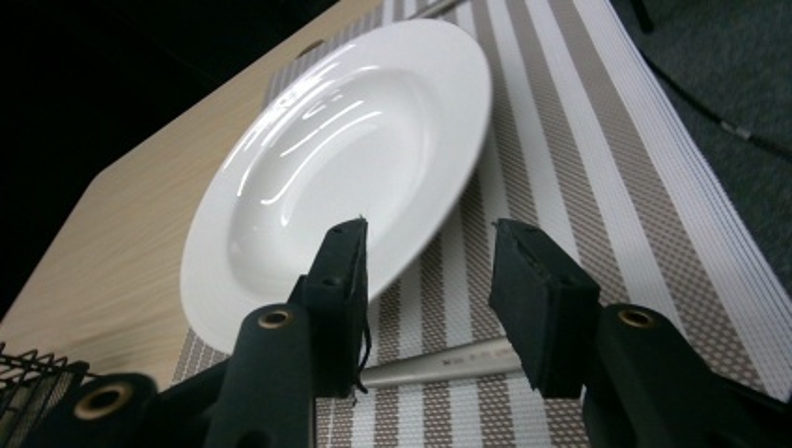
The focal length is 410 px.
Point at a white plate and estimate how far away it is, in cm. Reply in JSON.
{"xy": [359, 146], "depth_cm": 26.4}
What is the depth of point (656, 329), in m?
0.064
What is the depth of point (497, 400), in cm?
14.0
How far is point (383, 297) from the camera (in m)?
0.194
